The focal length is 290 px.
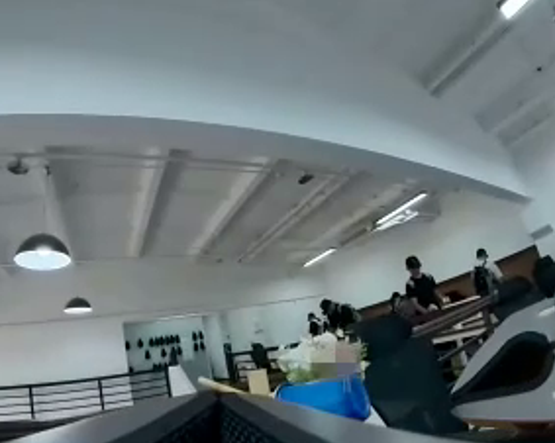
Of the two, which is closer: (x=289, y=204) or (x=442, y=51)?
(x=442, y=51)

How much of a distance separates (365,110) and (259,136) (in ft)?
3.588

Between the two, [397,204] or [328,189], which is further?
[397,204]

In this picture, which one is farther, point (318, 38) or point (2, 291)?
point (2, 291)

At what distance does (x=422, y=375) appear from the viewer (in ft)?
3.789

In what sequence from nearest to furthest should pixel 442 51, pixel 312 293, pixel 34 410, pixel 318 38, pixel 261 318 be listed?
pixel 318 38
pixel 442 51
pixel 34 410
pixel 261 318
pixel 312 293

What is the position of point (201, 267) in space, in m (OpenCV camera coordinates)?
(-1.757, 1.065, 6.633)

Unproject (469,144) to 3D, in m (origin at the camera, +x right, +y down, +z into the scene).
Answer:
(2.335, -0.951, 3.397)

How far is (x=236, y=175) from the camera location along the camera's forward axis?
455.8cm

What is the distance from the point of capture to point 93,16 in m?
1.317

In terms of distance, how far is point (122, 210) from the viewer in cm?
439.6

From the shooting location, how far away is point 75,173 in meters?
3.240

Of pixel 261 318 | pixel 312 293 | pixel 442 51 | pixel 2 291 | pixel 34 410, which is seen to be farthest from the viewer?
pixel 312 293

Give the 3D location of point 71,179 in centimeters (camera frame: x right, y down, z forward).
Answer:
(-266.7, -61.9, 330.1)

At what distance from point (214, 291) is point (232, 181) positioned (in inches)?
120.80

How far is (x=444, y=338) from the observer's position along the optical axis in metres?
2.776

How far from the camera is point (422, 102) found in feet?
10.054

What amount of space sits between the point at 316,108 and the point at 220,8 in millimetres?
1080

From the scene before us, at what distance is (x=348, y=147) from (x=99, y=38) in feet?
5.107

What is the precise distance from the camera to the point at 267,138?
1.567 meters

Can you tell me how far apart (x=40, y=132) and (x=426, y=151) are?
2727 millimetres

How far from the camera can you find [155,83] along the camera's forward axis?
1296 millimetres

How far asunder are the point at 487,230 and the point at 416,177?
3.695 m
